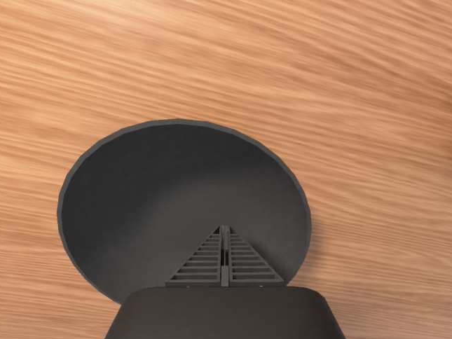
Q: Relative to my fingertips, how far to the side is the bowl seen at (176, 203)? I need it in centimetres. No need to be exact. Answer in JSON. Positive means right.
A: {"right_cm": -5}
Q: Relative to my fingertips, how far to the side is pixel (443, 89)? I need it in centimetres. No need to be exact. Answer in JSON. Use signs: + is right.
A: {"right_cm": 17}
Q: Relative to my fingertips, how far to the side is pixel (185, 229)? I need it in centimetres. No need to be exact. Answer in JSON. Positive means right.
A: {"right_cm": -4}
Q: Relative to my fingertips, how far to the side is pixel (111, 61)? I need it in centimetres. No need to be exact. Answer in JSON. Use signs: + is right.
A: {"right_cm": -8}
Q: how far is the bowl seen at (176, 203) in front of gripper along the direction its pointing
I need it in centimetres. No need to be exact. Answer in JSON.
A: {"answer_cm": 4}
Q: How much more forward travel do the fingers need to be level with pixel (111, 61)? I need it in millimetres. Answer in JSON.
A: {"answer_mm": 37}
